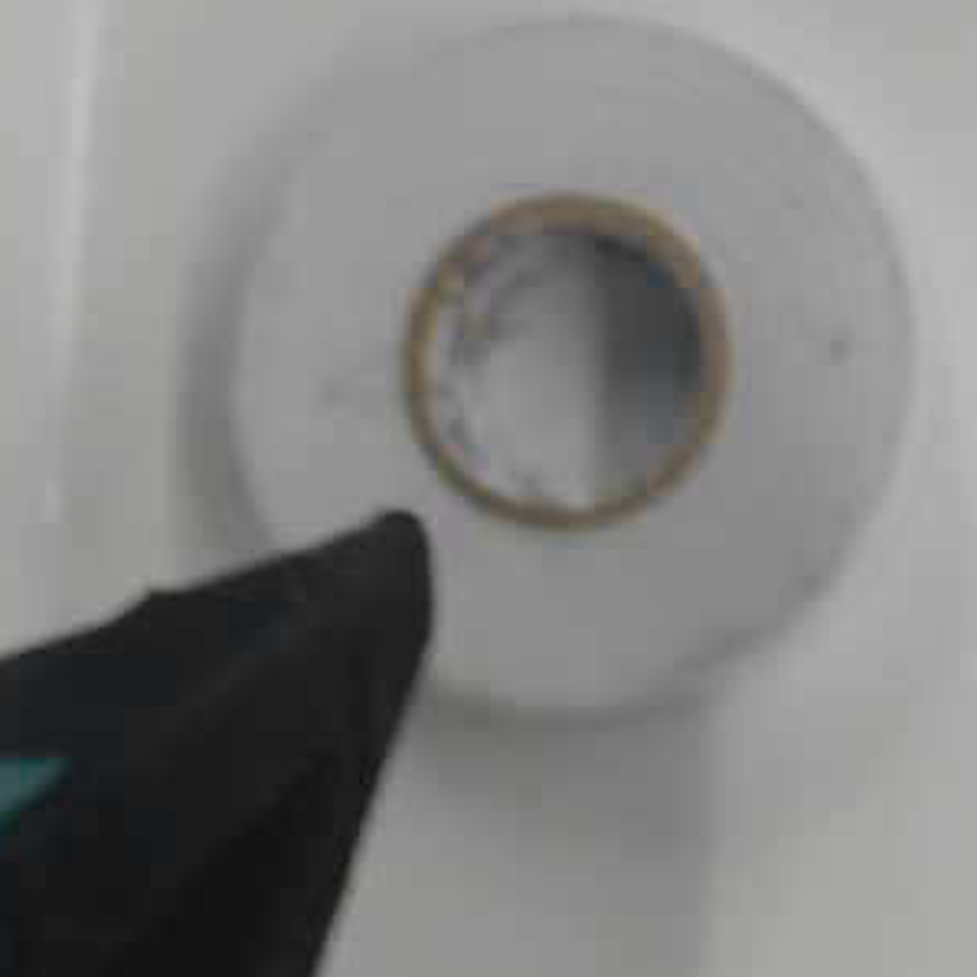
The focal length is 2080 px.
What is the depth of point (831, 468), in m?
0.216
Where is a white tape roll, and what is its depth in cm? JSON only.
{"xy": [579, 298], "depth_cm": 23.8}
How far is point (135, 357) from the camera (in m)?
0.251
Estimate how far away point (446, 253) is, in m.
0.225
